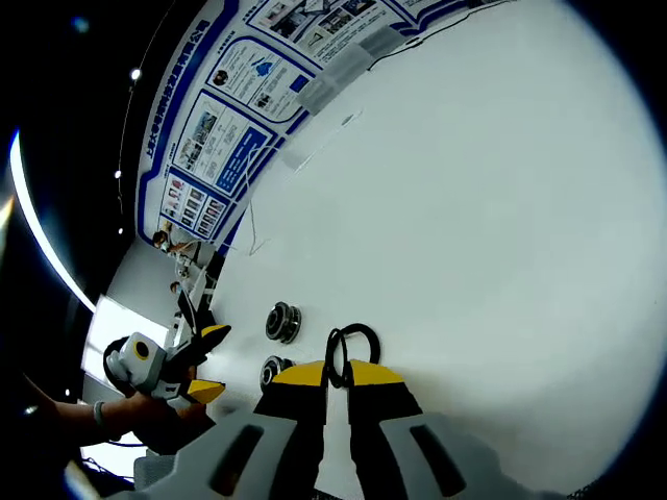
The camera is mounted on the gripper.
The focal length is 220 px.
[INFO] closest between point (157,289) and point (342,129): Point (342,129)
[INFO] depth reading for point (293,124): 6.3 ft
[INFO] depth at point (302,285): 0.8 ft
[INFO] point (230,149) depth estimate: 6.8 ft
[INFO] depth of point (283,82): 5.0 ft
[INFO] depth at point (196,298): 5.7 ft
